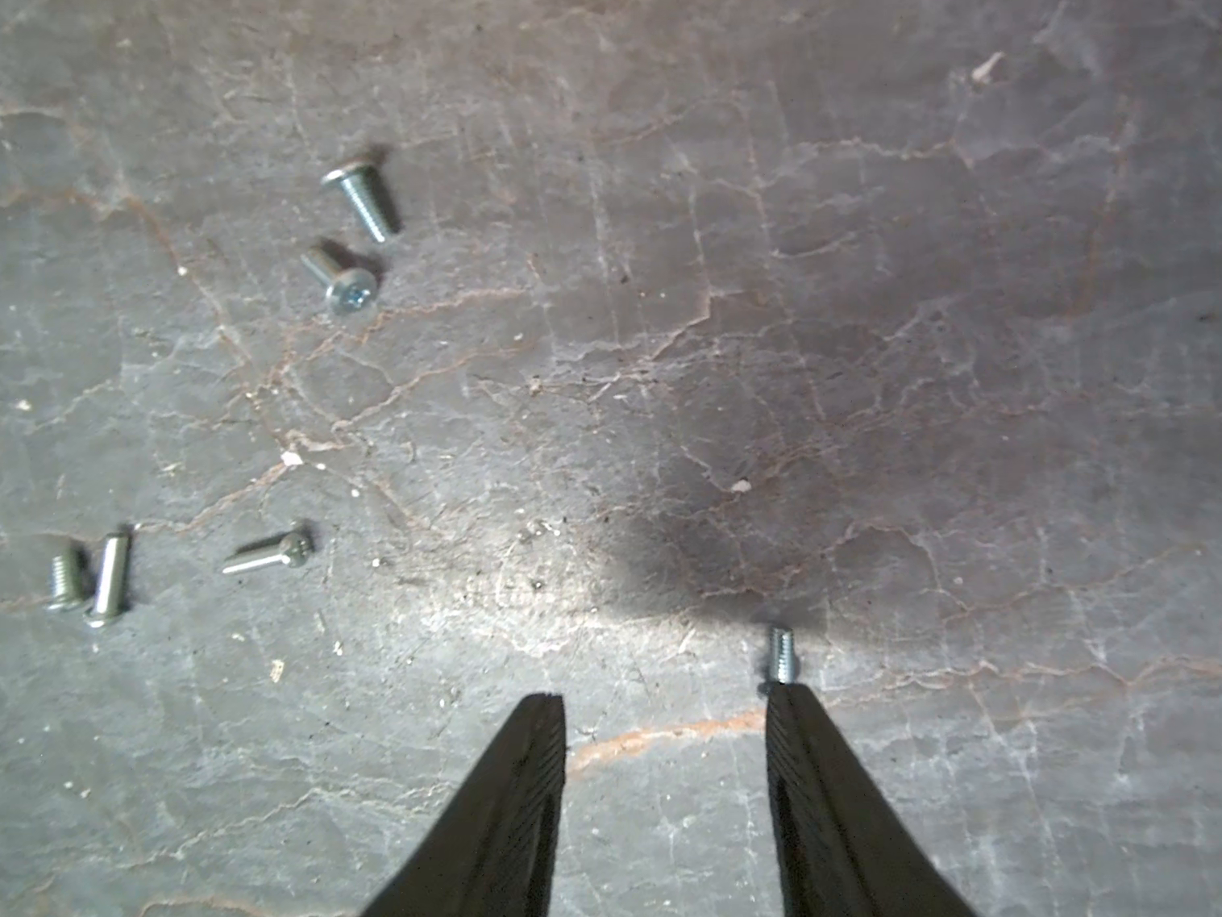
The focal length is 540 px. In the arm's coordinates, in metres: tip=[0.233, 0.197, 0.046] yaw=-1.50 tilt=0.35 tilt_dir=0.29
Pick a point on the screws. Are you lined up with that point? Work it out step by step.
Screws: pixel (271, 550)
Spot straight below the gripper: (681, 628)
Gap right in the picture ≈ -0.101 m
Gap up in the picture ≈ 0.016 m
Picture right, in the arm's axes = (cos(yaw), sin(yaw)) = (cos(-1.50), sin(-1.50)) = (0.071, -0.997)
Picture up, in the arm's axes = (-sin(yaw), cos(yaw)) = (0.997, 0.071)
Move = gap right · picture right + gap up · picture up = -0.101 · (0.071, -0.997) + 0.016 · (0.997, 0.071) = (0.009, 0.102) m
New position = tip + move = (0.233, 0.197) + (0.009, 0.102) = (0.242, 0.299) m
Length of the move = √(0.009² + 0.102²) = 0.102 m
Lined up (within 0.02 m)? 0.102 ≥ 0.02, so no
